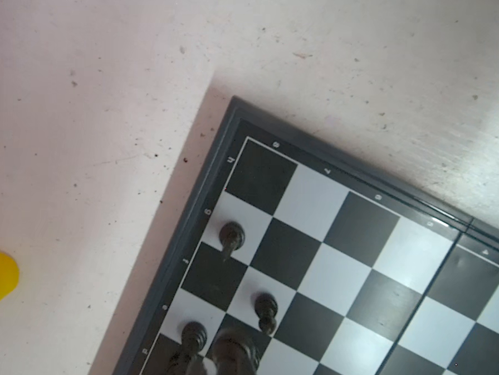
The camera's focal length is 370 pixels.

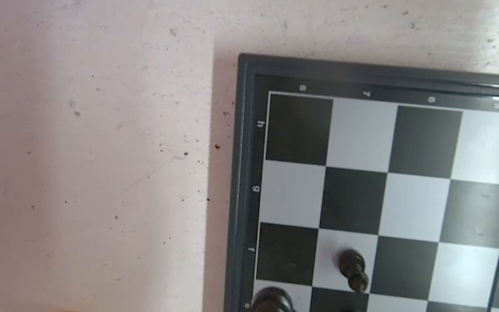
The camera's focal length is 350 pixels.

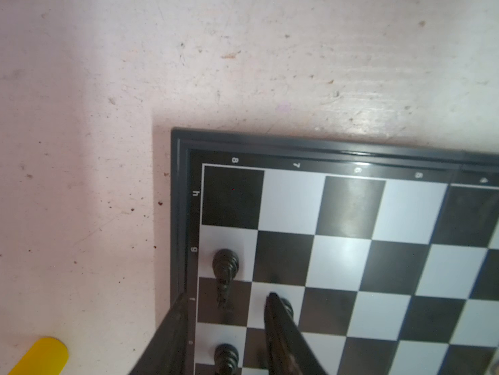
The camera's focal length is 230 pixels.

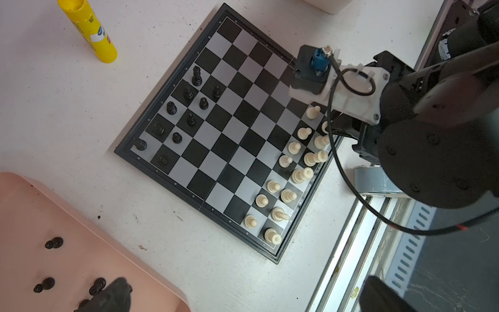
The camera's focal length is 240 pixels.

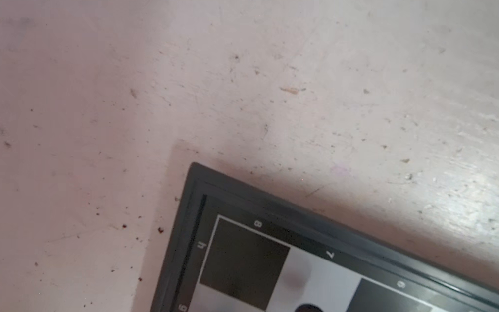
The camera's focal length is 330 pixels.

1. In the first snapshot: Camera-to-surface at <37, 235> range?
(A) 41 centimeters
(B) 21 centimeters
B
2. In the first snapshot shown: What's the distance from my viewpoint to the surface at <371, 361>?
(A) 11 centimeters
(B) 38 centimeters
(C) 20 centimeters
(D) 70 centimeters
C
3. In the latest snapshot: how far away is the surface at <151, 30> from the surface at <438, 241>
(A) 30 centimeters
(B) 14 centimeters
B
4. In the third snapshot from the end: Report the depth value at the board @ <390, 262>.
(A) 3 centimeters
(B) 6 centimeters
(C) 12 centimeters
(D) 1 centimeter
C
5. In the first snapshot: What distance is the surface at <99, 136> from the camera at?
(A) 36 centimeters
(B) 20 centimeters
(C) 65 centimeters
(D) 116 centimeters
B
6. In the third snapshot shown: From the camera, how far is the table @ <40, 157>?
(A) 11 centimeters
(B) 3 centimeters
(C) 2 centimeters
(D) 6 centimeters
A
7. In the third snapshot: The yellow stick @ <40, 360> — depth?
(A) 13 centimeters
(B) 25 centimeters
A
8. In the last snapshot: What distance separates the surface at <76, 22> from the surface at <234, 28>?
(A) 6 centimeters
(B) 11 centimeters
A
